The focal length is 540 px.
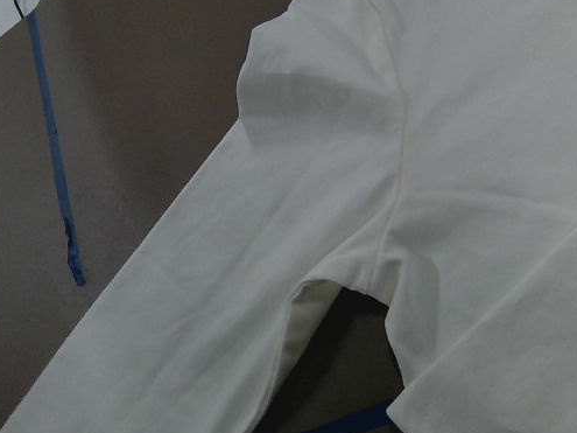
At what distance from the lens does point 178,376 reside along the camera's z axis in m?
0.317

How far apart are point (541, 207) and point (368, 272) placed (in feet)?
0.291

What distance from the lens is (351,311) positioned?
277 millimetres

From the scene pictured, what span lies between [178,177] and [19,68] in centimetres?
21.2

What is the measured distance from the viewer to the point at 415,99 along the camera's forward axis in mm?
285

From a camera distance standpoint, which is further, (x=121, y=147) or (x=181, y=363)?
(x=121, y=147)

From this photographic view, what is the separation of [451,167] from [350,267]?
2.87 inches

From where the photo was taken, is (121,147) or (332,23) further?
(121,147)

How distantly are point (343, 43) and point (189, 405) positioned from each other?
0.745ft

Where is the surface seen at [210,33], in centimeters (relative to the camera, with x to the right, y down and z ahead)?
(-5.2, -12.4, 37.0)

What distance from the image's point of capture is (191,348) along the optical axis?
0.317m

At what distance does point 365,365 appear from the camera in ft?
0.875

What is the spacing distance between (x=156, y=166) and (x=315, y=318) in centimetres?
15.6

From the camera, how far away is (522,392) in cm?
22.8

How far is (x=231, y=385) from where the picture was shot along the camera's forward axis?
298 millimetres

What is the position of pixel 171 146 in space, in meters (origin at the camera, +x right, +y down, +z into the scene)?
(-0.077, -0.046, 0.364)

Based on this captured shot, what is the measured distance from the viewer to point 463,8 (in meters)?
0.285

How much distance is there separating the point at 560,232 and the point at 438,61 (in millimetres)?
110

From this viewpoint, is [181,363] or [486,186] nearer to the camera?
[486,186]

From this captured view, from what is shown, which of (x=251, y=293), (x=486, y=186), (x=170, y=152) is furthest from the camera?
(x=170, y=152)

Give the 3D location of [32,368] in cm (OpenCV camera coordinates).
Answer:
(-17.4, 10.3, 37.7)

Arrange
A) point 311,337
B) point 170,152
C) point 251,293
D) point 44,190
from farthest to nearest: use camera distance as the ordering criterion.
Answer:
1. point 44,190
2. point 170,152
3. point 251,293
4. point 311,337

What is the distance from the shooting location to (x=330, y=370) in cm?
27.5
